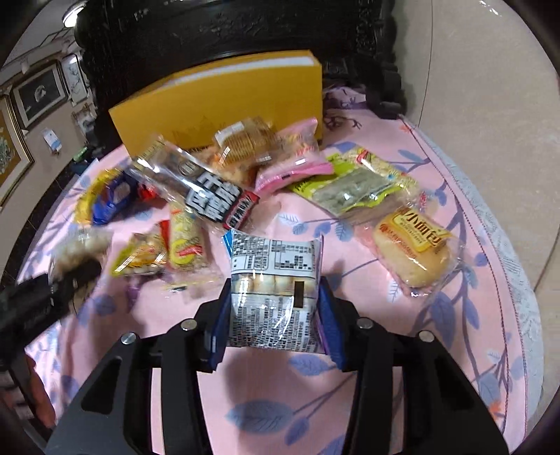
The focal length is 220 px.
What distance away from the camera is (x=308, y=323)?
3.81 inches

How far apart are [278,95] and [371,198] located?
0.509ft

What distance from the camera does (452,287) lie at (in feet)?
0.438

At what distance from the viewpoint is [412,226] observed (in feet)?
0.454

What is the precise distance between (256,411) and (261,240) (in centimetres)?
11.0

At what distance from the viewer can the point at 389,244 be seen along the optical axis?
143 mm

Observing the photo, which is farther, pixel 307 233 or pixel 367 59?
pixel 367 59

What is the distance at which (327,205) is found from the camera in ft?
0.581

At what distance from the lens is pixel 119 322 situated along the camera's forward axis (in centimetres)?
14.2

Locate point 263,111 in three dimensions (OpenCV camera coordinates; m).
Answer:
(-0.018, -0.141, 0.231)

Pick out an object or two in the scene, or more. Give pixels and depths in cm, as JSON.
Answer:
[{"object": "white label", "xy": [277, 255], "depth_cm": 10.9}, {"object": "green-yellow pack", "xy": [354, 185], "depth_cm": 18.6}, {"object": "pink pack", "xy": [294, 157], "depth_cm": 19.9}, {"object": "bread pack", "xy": [413, 252], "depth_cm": 12.8}]

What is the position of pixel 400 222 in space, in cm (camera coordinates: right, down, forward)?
(9.3, -0.5, 14.5)

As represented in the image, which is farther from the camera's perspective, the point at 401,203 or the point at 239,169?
the point at 239,169

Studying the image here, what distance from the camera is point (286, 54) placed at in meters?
0.323

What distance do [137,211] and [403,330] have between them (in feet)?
1.010

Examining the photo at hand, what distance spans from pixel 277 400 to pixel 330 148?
0.929 feet

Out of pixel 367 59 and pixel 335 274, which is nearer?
pixel 335 274

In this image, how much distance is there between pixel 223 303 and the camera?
92mm
